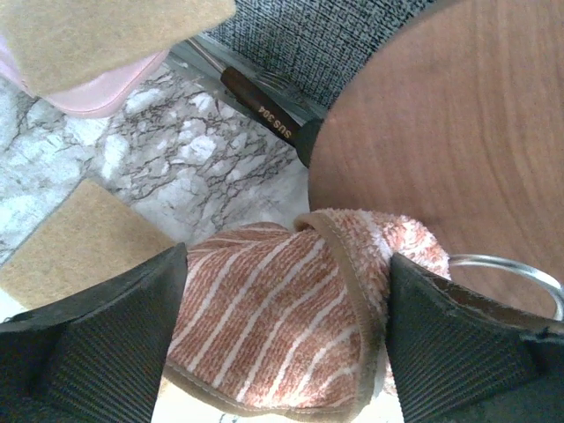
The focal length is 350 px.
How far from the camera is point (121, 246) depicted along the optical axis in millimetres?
264

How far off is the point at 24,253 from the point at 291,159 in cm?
22.2

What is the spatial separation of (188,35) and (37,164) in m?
0.162

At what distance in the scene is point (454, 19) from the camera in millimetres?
131

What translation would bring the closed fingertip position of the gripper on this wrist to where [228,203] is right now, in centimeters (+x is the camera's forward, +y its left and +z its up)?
(14.2, 4.1, 2.7)

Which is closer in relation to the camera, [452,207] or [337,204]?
[452,207]

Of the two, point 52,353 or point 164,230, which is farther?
point 164,230

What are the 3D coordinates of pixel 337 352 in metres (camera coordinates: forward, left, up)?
(0.127, -0.020, -0.051)

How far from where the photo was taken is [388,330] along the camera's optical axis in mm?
126

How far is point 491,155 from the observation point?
155 millimetres

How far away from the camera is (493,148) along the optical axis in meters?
0.152

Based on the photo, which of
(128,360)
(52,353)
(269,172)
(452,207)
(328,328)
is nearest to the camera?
(52,353)

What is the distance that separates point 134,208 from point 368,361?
226 millimetres

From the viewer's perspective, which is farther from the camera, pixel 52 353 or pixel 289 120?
pixel 289 120

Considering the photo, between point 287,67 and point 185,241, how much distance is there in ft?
0.676

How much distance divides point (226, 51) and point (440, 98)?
0.264 m

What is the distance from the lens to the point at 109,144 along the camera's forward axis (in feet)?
0.952

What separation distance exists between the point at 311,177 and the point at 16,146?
0.246 meters

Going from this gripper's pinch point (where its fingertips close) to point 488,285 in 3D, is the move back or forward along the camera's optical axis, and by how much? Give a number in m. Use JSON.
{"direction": "forward", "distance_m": 0.045}

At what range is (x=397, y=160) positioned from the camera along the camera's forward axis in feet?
0.589

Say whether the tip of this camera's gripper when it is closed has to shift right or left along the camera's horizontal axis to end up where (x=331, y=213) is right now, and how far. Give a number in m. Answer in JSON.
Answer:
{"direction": "right", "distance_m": 0.025}

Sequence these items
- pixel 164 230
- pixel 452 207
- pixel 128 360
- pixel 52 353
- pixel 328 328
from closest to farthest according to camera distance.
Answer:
pixel 52 353 → pixel 128 360 → pixel 328 328 → pixel 452 207 → pixel 164 230

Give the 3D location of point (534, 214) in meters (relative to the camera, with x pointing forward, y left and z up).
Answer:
(0.159, -0.116, -0.001)

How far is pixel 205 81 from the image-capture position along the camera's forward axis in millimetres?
317

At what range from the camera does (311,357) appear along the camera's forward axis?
0.131 meters

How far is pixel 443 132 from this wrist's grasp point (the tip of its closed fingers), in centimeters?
9.7

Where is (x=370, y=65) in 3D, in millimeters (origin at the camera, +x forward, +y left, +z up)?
(155, -39, 67)
